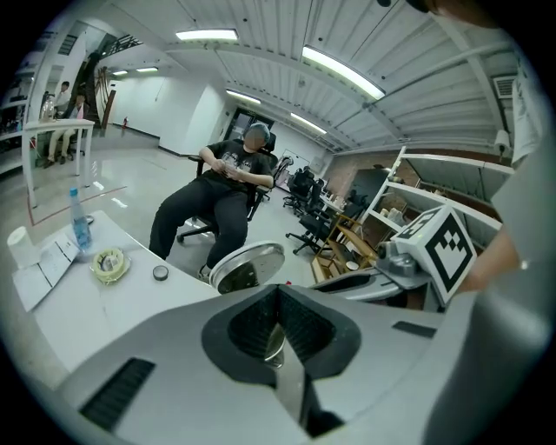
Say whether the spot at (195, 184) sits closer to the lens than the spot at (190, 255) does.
yes
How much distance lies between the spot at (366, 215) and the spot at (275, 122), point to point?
481 cm
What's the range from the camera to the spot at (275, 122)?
430 cm
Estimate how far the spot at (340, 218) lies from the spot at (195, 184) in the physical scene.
149 cm
